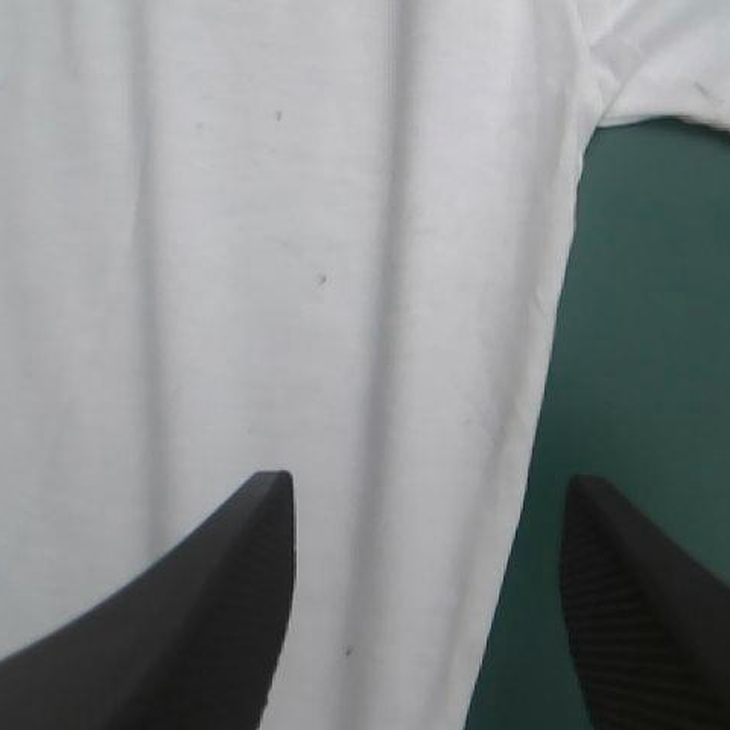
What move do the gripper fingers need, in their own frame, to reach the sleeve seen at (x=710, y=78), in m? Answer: right 0.088, up 0.063 and forward 0.143
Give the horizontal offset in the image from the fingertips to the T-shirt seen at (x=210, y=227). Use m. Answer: left 0.068
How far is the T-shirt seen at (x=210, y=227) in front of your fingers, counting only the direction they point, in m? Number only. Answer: 0.133
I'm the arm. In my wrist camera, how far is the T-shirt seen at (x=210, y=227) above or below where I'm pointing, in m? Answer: up 0.019
